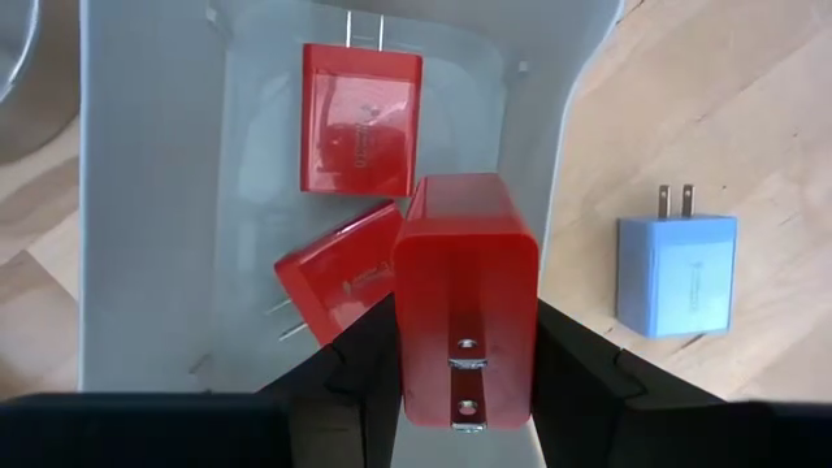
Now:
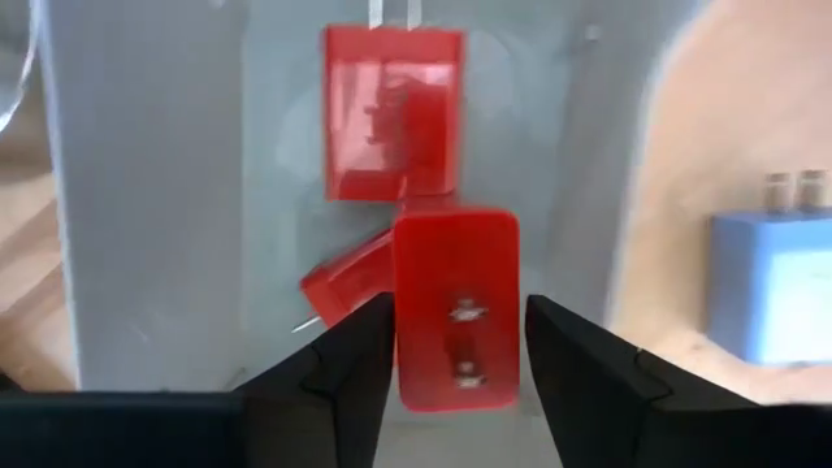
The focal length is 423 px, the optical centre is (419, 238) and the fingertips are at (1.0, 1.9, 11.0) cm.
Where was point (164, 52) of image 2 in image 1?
[166, 55]
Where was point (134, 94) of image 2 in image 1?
[143, 88]
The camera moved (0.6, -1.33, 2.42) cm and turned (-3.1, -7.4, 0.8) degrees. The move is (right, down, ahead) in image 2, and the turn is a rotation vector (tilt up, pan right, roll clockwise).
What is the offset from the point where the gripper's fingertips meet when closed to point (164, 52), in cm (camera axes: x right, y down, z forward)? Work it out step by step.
Match in image 1: (166, 55)
Lens distortion: small
Without the rotation = (166, 55) rotated by (3.1, 7.4, -0.8) degrees = (228, 43)
Parallax in x = 228 − 164 = 64 px
Pixels from centre = 228 − 419 = -191 px
Depth = (focal length × move right − pixels from centre × move ahead) ÷ parallax = (423 × 0.6 − (-191) × 2.42) ÷ 64 = (253.8 − (-462.22)) ÷ 64 = 716.02 ÷ 64 = 11.2 cm
Right of the camera ≈ -6.9 cm
Down from the camera ≈ -5.0 cm
From the fingertips = (right, down, depth) − fingertips = (-6.9, -5.0, 11.2) − (1.0, 1.9, 11.0) = (-7.9, -6.9, 0.2) cm
Is that point where the fingertips would close? no
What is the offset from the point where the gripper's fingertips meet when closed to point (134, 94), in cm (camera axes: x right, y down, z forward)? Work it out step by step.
Match in image 1: (143, 88)
Lens distortion: small
Without the rotation = (143, 88) rotated by (3.1, 7.4, -0.8) degrees = (209, 77)
Parallax in x = 209 − 134 = 75 px
Pixels from centre = 209 − 419 = -210 px
Depth = (focal length × move right − pixels from centre × move ahead) ÷ parallax = (423 × 0.6 − (-210) × 2.42) ÷ 75 = (253.8 − (-508.2)) ÷ 75 = 762 ÷ 75 = 10.2 cm
Right of the camera = (x − centre x) × depth ÷ focal length = (134 − 419) × 10.2 ÷ 423 = -6.9 cm
Down from the camera = (y − centre y) × depth ÷ focal length = (94 − 238) × 10.2 ÷ 423 = -3.5 cm
From the fingertips = (right, down, depth) − fingertips = (-6.9, -3.5, 10.2) − (1.0, 1.9, 11.0) = (-7.9, -5.4, -0.8) cm
Is that point where the fingertips would close? no
